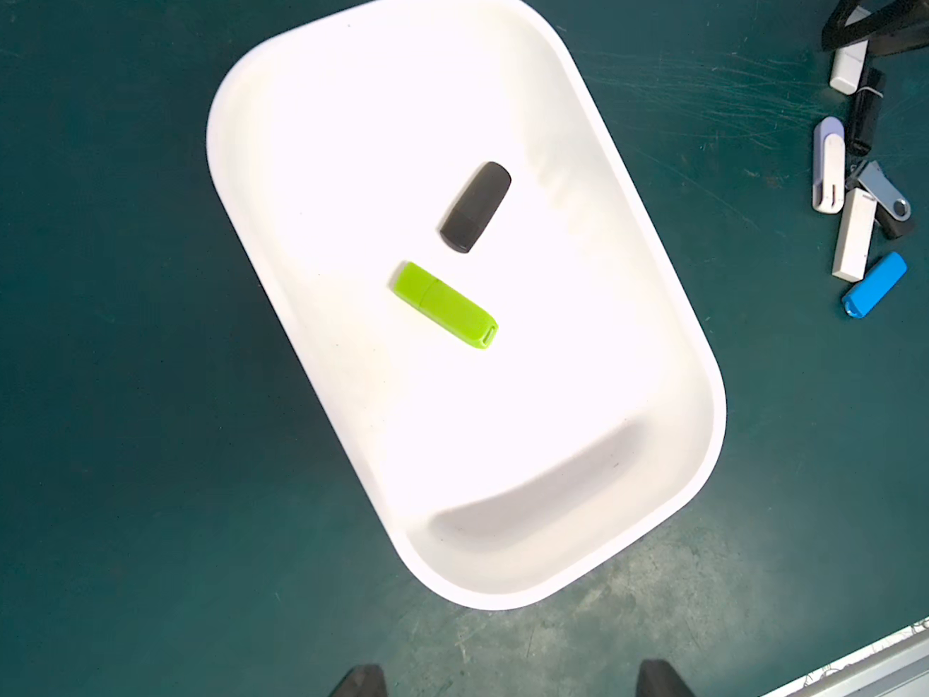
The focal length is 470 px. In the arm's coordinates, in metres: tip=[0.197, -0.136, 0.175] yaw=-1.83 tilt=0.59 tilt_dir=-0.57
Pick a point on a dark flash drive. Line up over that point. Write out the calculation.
Dark flash drive: pixel (487, 189)
Going straight down, the gripper lands at: (457, 516)
Offset right in the image: about 0.014 m
Offset up in the image: about 0.164 m
Image right, in the arm's axes = (cos(yaw), sin(yaw)) = (cos(-1.83), sin(-1.83)) = (-0.256, -0.967)
Image up, in the arm's axes = (-sin(yaw), cos(yaw)) = (0.967, -0.256)
Move = offset right * image right + offset up * image up = 0.014 * (-0.256, -0.967) + 0.164 * (0.967, -0.256) = (0.155, -0.056) m
New position = tip + move = (0.197, -0.136) + (0.155, -0.056) = (0.352, -0.192) m
Distance to move = sqrt(0.155^2 + (-0.056)^2) = 0.165 m
Lined up already (within 0.02 m)? 0.165 >= 0.02, so no
